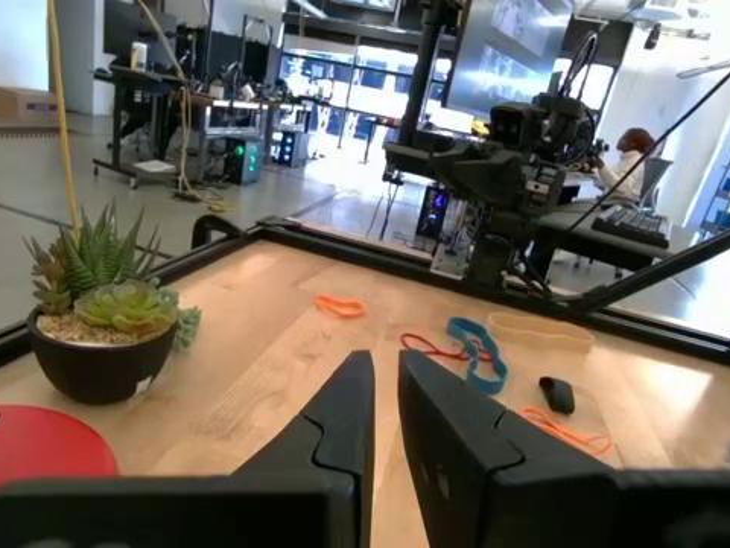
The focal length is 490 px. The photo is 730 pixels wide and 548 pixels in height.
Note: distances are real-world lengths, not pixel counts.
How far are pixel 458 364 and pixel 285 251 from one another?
0.341 m

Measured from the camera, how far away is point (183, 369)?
15.80 inches

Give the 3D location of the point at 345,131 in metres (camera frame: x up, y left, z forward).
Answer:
(1.364, 0.189, 4.743)

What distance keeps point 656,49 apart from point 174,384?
560.8 centimetres

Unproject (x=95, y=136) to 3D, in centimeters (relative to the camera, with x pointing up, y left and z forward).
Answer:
(142.2, 278.9, 492.1)

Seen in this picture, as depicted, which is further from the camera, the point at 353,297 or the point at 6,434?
the point at 353,297

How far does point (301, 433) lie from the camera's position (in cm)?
6.7

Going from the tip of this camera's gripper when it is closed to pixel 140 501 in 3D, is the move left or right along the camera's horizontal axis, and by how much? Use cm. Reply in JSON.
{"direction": "left", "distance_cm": 2.0}

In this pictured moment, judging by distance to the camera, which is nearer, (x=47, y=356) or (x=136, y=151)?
(x=47, y=356)

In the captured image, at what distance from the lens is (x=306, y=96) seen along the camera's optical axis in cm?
462.7

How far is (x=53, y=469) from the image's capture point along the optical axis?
9.65 inches

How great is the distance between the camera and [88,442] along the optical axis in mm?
271

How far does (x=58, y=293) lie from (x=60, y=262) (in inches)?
0.84

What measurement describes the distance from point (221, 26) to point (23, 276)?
9.163 ft

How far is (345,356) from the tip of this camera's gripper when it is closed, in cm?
38.2

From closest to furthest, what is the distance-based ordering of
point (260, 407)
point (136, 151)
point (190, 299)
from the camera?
1. point (260, 407)
2. point (190, 299)
3. point (136, 151)

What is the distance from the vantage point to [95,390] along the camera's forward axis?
0.323 m

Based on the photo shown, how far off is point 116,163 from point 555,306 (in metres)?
4.202

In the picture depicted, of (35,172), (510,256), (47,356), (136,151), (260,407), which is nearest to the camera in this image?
(47,356)

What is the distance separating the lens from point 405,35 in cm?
437.2

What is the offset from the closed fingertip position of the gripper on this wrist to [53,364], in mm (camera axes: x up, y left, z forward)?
(-40, 209, 202)

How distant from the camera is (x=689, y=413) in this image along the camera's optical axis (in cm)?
53.5

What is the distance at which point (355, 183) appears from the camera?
4.903 meters

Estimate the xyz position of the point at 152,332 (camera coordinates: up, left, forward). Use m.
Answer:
(-0.041, 0.148, 0.335)

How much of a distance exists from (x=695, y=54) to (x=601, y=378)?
5.308m

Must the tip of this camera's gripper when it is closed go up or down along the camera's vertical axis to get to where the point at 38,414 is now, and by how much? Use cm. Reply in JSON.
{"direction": "down", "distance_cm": 6.3}

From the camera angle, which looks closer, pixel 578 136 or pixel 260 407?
pixel 260 407
